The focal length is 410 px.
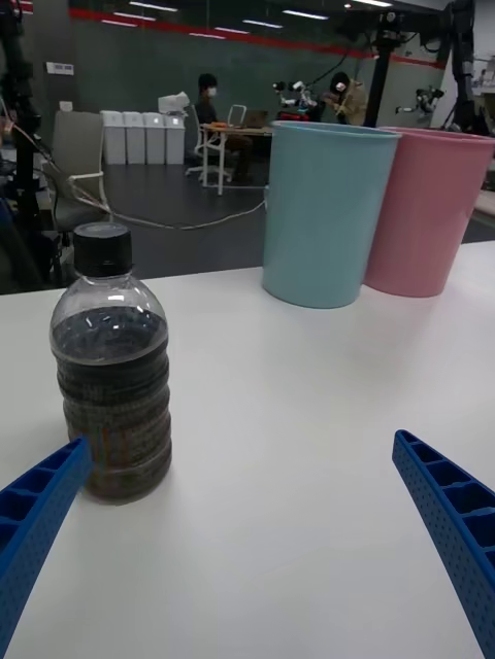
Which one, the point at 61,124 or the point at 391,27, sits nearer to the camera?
the point at 391,27

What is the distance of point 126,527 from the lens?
25.7 centimetres

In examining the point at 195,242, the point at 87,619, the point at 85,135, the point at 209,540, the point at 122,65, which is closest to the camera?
the point at 87,619

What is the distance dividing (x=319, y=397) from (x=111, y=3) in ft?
23.433

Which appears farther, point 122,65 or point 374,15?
point 122,65

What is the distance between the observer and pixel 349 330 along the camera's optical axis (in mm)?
514

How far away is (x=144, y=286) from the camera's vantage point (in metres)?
0.240

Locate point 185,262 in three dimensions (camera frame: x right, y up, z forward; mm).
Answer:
(-459, 528, 3076)

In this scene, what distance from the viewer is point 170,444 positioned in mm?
296

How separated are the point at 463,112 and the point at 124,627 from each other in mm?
1100

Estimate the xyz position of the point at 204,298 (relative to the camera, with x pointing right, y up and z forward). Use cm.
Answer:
(-5.7, 4.6, 56.3)

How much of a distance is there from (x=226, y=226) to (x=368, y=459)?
12.569ft

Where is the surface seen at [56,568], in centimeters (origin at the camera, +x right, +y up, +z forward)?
(-10.9, -13.8, 23.2)

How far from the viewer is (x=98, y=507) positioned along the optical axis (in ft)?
0.882

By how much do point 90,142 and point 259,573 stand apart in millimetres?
2517

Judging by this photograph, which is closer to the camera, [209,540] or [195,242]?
[209,540]

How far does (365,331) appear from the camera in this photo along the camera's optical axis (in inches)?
20.25

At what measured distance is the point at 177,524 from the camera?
0.260 meters

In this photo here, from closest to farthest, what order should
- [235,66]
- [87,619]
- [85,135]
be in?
[87,619]
[85,135]
[235,66]

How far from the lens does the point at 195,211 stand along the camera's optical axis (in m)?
4.262

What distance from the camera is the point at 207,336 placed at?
1.560ft

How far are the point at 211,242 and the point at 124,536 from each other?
3378 millimetres

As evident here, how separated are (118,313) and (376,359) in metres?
0.324
